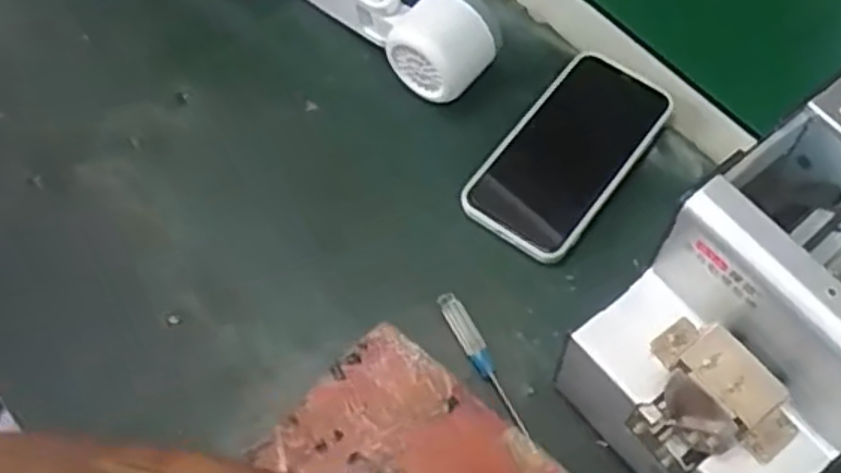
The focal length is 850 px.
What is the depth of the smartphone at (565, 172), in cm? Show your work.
Opposite edges: (629, 72), (501, 239)
True span across the view ~ 13.1 cm
Span in pixels = sqrt((629 - 501)**2 + (239 - 72)**2) = 210 px
Depth = focal length * true span / span in pixels = 850 * 13.1 / 210 = 53.0 cm
